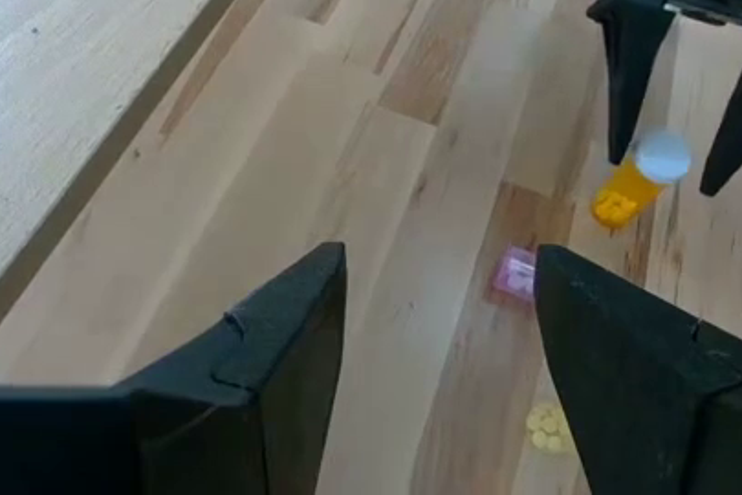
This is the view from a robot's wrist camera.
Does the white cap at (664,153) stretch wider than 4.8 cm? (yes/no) no
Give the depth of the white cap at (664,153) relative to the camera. 28.1 cm
